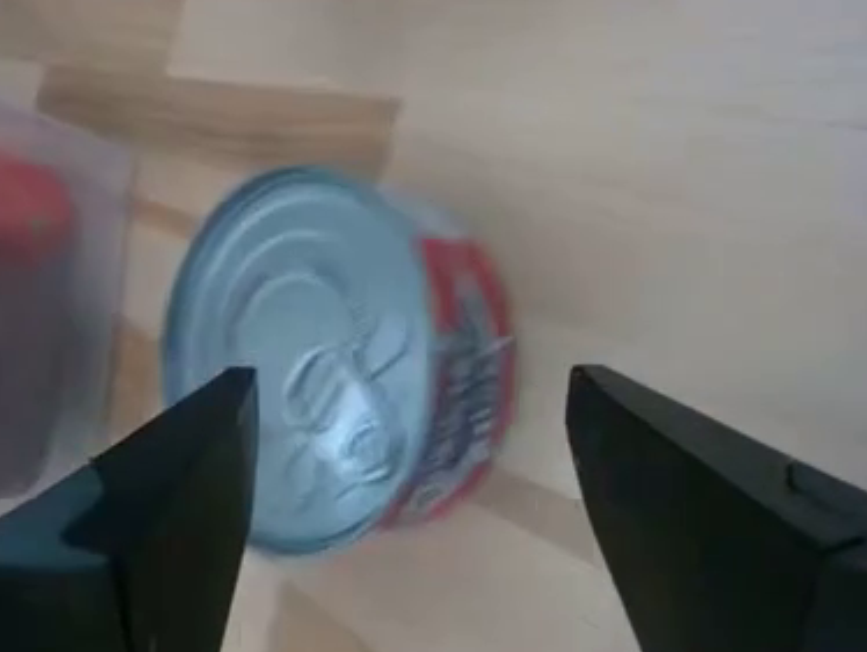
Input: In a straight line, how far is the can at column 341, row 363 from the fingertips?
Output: About 5 cm straight-line.
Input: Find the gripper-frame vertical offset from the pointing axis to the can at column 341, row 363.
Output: Move the gripper 2 cm down.
